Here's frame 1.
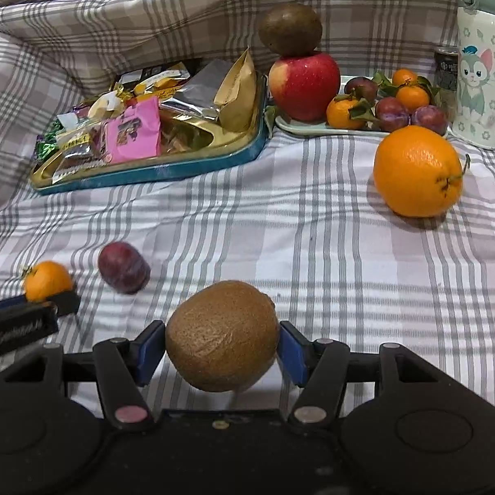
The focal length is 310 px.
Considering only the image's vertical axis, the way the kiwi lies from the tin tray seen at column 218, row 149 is down.
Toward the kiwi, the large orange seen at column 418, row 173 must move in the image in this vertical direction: down.
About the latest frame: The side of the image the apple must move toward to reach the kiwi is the left.
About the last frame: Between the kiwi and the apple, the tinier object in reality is the kiwi.
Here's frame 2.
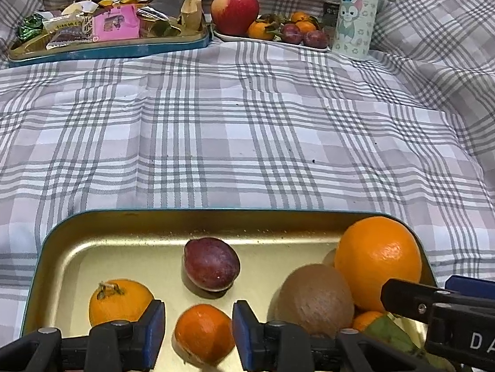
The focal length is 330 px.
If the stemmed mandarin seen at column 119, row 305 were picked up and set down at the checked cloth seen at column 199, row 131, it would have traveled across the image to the right.
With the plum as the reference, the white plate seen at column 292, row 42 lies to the right in the picture.
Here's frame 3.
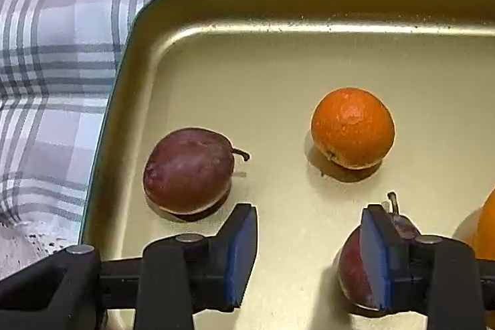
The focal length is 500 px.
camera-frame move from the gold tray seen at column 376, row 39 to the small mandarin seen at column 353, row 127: 2.1 cm left, 4.9 cm down and 7.4 cm back
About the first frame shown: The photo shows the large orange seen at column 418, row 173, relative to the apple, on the right.
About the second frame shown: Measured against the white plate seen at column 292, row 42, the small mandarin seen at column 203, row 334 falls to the left in the image.
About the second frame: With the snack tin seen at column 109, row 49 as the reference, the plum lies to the right in the picture.
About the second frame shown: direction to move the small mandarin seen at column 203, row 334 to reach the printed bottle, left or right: right
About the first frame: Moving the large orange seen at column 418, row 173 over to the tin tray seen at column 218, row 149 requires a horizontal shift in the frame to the left.
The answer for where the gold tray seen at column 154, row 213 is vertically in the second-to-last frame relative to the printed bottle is down.
